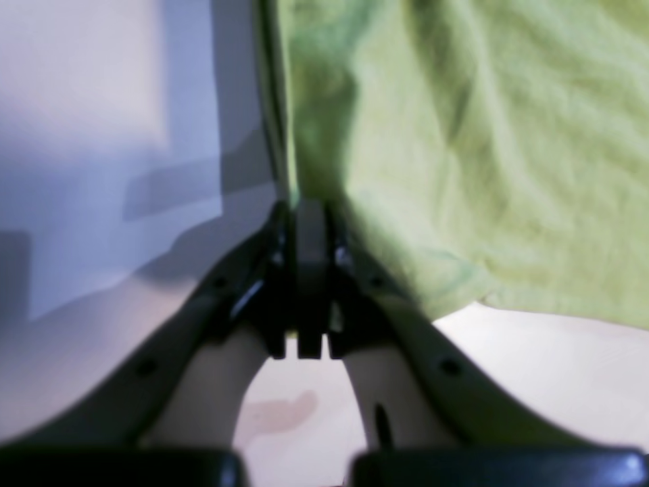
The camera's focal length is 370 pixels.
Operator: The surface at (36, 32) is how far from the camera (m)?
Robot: The surface at (36, 32) sits 0.096 meters from the camera.
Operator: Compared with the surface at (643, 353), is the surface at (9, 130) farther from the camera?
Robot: no
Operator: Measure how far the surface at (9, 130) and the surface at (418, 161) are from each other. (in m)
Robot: The surface at (418, 161) lies at a distance from the surface at (9, 130) of about 0.132 meters.
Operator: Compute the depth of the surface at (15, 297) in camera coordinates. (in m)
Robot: Measured from the camera, the surface at (15, 297) is 0.104 meters away.
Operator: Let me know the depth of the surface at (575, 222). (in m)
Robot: The camera is separated from the surface at (575, 222) by 0.180 meters.
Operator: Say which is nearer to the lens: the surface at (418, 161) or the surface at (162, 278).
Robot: Out of the surface at (418, 161) and the surface at (162, 278), closest to the camera is the surface at (162, 278).
